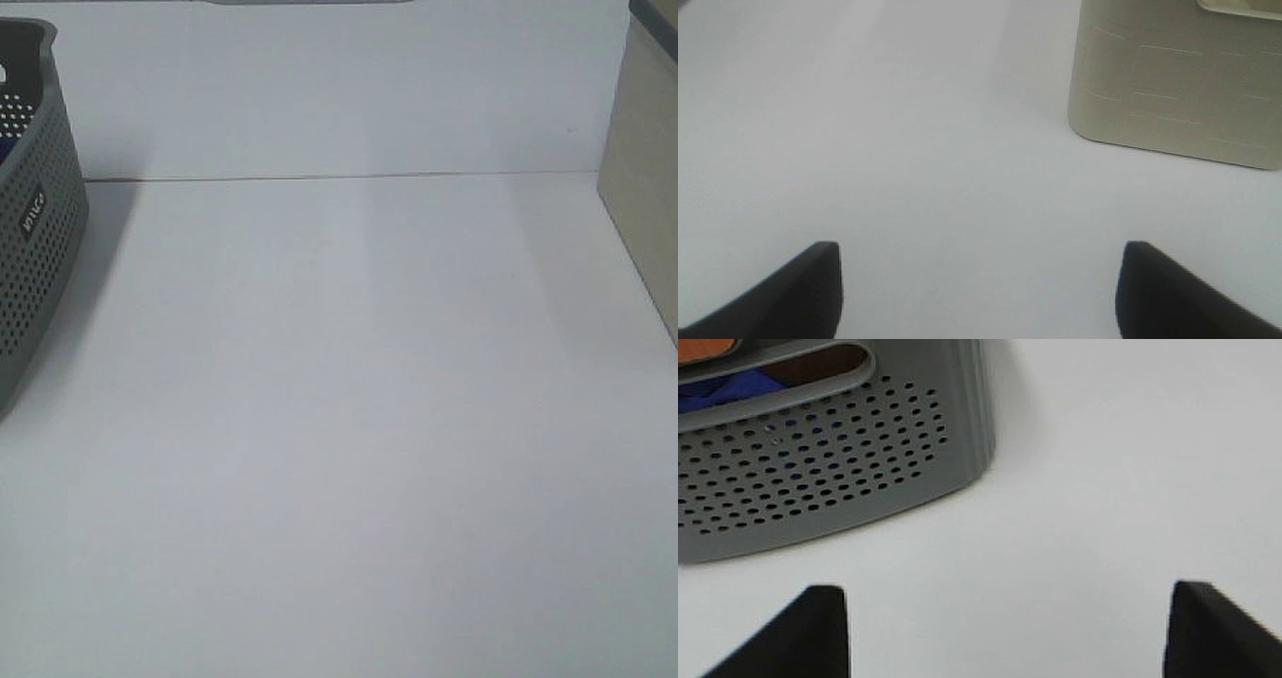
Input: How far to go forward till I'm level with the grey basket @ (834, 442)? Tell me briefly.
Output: 24.9 centimetres.
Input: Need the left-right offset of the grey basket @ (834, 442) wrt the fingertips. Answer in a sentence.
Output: That's 8.6 centimetres to the left.
